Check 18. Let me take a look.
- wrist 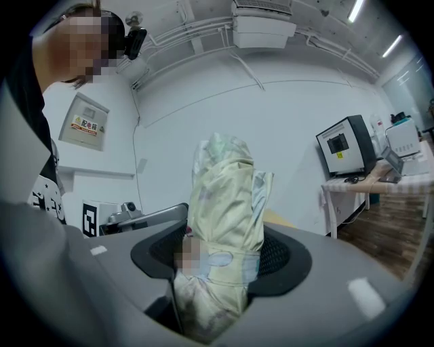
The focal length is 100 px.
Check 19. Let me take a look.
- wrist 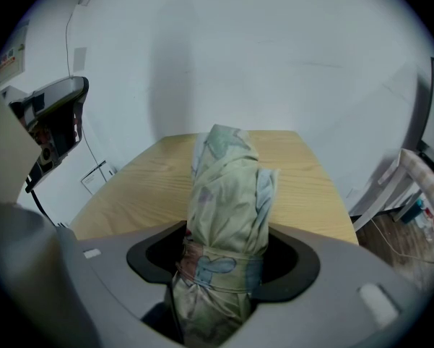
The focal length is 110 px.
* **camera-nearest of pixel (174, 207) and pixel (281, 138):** pixel (174, 207)
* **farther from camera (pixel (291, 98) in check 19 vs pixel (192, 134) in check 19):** pixel (192, 134) in check 19
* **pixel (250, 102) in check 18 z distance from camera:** 1.027 metres
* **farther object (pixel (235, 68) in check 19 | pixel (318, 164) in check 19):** pixel (235, 68) in check 19
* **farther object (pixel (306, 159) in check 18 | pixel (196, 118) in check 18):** pixel (196, 118) in check 18
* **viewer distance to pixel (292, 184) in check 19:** 0.164 metres
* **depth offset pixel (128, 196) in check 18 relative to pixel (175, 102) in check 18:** -0.281 metres
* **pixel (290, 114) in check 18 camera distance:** 0.948 metres
